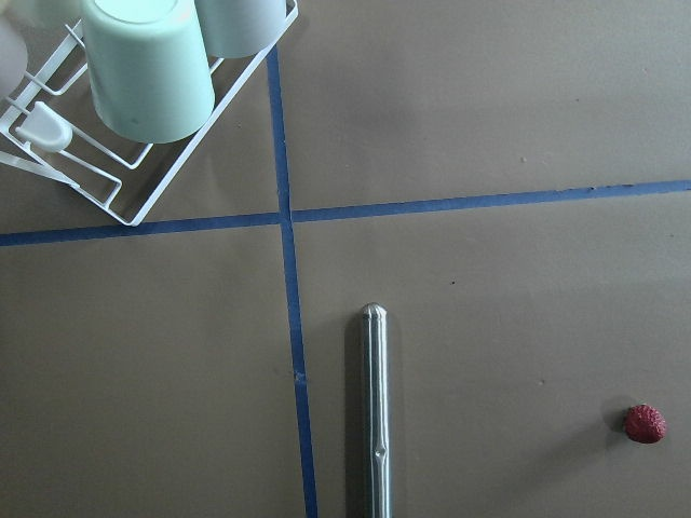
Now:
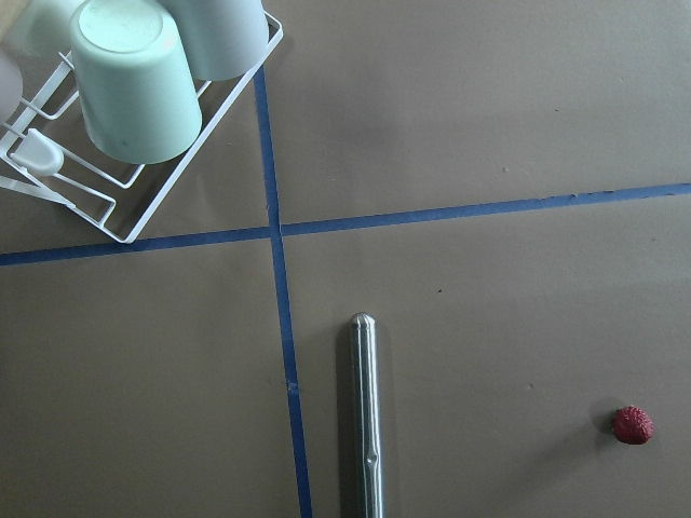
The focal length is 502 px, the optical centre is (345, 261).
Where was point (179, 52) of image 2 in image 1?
[195, 25]
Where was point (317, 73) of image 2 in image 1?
[333, 55]
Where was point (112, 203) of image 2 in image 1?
[118, 184]
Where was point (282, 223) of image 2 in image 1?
[292, 209]
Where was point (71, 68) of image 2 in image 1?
[78, 42]
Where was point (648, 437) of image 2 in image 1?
[660, 436]
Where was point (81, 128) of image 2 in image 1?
[88, 105]
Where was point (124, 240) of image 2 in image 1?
[130, 222]
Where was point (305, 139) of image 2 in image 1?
[318, 123]
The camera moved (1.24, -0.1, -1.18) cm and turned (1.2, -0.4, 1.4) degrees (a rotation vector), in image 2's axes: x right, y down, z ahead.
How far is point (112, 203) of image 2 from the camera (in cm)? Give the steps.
Match in image 1: (118, 184)
Lens distortion: small
Without the rotation = (118, 184) rotated by (-1.2, 0.4, -1.4) degrees = (121, 200)
Shift in x = 121 - 112 = 9 px, too small to triangulate
Depth ≈ 41.5 cm
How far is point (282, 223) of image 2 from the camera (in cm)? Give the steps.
Match in image 1: (292, 209)
Lens distortion: small
Without the rotation = (292, 209) rotated by (-1.2, 0.4, -1.4) degrees = (295, 221)
Shift in x = 295 - 282 = 13 px
Pixels from centre = 295 - 345 = -50 px
Depth = (focal length × move right - pixels from centre × move ahead) / shift = (502 × 1.24 - (-50) × (-1.18)) / 13 = (622.48 - 59) / 13 = 563.48 / 13 = 43.3 cm
